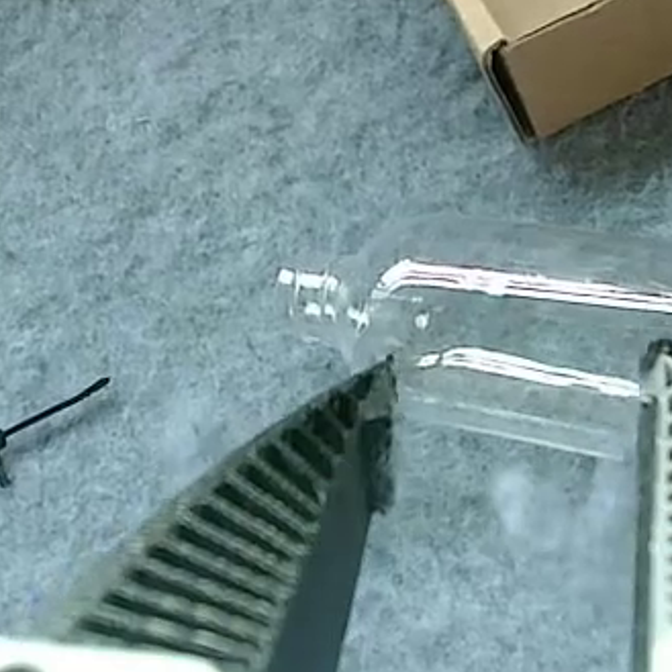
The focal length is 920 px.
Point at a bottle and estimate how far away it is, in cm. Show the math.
Pixel: (515, 327)
Edge pixels: (555, 447), (592, 231)
Apparent size = √((592 - 555)² + (447 - 231)²) = 219 px
True size ≈ 4.7 cm
Distance from the camera = focal length × true size / apparent size = 920 × 4.7 / 219 = 19.7 cm
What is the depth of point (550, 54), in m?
0.18
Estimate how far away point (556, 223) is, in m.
0.20
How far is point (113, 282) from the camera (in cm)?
23.5
